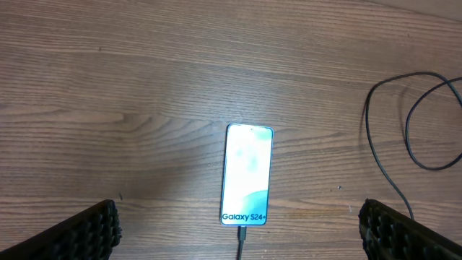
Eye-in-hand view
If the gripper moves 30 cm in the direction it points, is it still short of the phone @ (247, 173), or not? no
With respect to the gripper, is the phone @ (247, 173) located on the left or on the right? right
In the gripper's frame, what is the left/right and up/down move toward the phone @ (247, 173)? 2.6 cm right and 15.3 cm down
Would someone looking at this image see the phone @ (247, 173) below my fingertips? no
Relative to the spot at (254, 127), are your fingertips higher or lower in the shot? lower
